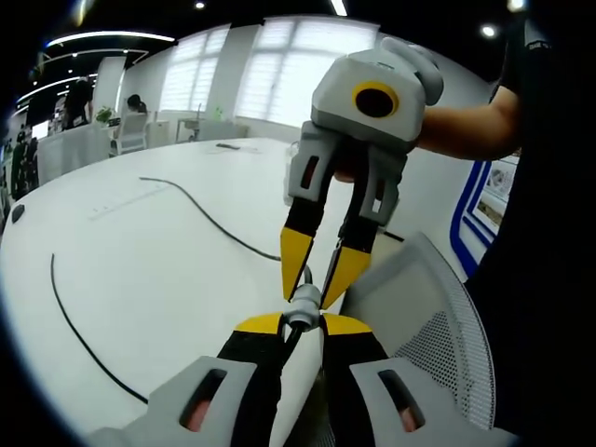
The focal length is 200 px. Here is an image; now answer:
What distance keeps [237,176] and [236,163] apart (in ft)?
0.649

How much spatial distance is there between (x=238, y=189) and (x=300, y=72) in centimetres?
253.4

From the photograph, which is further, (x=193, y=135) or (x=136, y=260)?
(x=193, y=135)

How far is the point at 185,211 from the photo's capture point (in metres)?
0.434

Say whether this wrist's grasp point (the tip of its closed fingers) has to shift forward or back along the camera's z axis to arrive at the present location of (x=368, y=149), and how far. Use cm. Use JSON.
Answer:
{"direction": "forward", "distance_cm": 2.4}

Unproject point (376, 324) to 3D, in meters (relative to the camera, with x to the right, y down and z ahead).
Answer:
(0.116, 0.151, 0.263)

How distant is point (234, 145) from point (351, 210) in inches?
54.79

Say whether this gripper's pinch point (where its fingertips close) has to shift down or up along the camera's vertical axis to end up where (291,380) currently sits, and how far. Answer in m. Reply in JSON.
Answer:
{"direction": "down", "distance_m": 0.130}

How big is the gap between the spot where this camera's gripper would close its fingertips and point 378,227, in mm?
80

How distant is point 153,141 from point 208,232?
348.4 cm

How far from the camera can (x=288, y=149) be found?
1.519m

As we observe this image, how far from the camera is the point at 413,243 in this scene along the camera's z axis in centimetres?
28.5

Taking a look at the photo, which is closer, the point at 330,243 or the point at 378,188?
the point at 378,188

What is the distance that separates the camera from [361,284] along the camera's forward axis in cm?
34.8

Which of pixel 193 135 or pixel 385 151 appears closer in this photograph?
pixel 385 151

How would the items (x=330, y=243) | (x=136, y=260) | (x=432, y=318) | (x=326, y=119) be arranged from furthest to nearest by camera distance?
1. (x=330, y=243)
2. (x=136, y=260)
3. (x=432, y=318)
4. (x=326, y=119)

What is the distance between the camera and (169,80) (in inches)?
110.95

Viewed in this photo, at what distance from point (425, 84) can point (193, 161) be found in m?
0.946

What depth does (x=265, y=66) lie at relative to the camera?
7.338 ft

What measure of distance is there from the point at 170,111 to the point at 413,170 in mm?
4720

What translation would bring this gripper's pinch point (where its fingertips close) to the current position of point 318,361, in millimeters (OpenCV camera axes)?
(19, 122, 104)

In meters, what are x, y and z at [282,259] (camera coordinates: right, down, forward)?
(-0.013, 0.022, 0.132)

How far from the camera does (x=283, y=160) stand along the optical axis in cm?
118.8

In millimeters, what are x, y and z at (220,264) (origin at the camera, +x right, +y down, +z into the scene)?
(-146, 67, 330)

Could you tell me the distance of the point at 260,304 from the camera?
282 mm

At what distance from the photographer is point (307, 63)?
2057 millimetres

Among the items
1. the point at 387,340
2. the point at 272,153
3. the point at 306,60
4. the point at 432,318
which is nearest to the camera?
the point at 432,318
